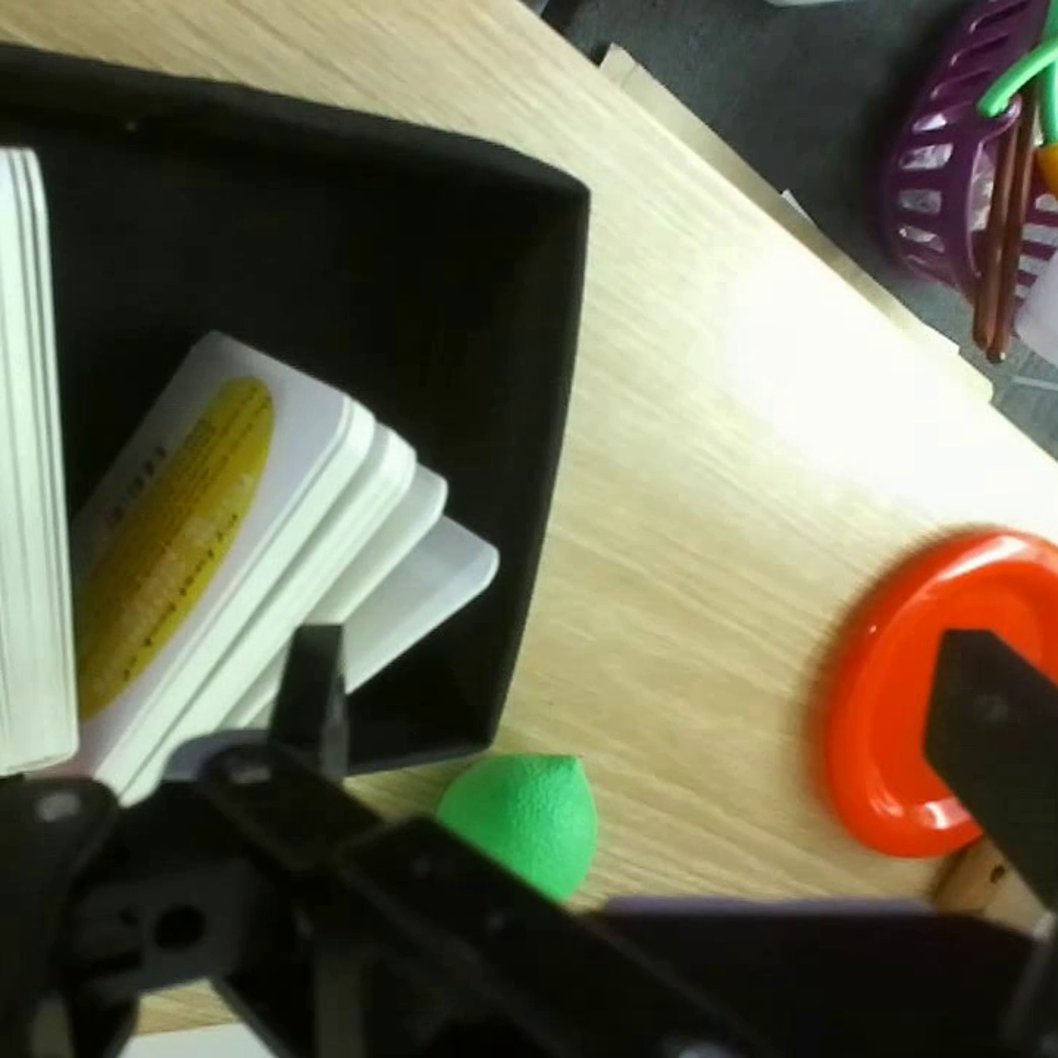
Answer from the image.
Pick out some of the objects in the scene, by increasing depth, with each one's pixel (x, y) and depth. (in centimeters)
green sponge: [535, 816], 30.0 cm
brown chopsticks: [995, 303], 54.1 cm

